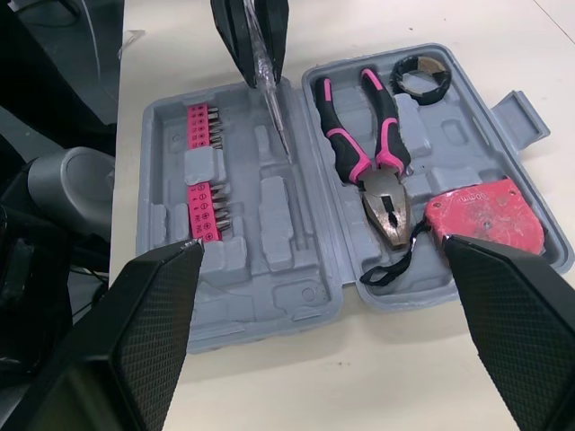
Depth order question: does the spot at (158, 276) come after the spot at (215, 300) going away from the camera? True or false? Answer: false
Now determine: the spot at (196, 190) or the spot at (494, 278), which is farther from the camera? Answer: the spot at (196, 190)
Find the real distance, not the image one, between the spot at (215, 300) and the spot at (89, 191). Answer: 24 cm
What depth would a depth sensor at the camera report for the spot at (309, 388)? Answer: 19 cm
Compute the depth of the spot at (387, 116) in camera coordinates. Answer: 25 cm
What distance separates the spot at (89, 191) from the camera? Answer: 37 cm
